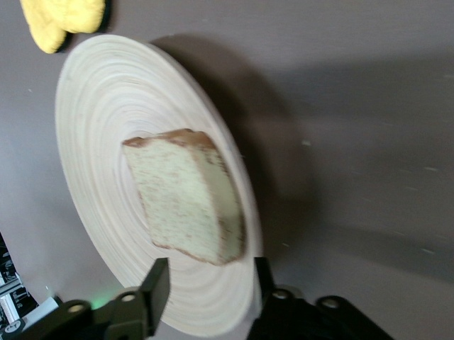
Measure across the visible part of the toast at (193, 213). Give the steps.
True span ≈ 11.0 cm
Opposite edges: (167, 132), (209, 263)
Span in pixels = sqrt((209 - 167)^2 + (263 - 132)^2) = 138 px
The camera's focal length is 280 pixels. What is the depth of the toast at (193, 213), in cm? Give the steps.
Distance = focal length * true span / span in pixels = 280 * 11.0 / 138 = 22.3 cm
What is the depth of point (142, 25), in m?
0.255
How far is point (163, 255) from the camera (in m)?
0.322
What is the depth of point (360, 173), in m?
0.172
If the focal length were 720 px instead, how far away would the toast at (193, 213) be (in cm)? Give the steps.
Distance = focal length * true span / span in pixels = 720 * 11.0 / 138 = 57.4 cm
